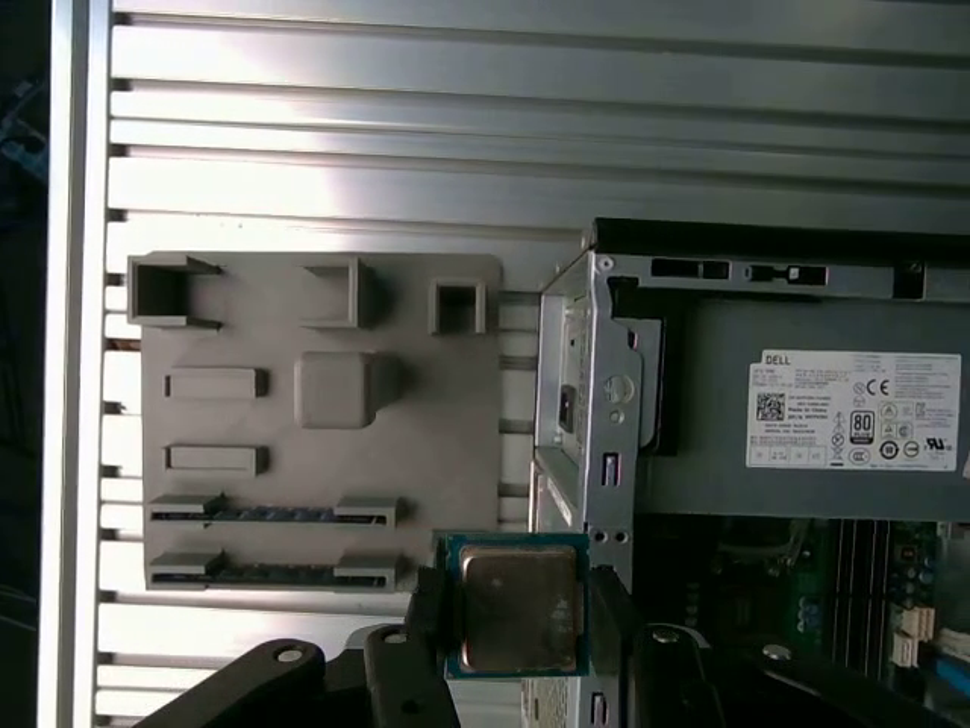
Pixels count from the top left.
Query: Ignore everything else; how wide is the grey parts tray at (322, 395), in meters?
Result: 0.216 meters
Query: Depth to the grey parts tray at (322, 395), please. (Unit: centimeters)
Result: 22.5 centimeters
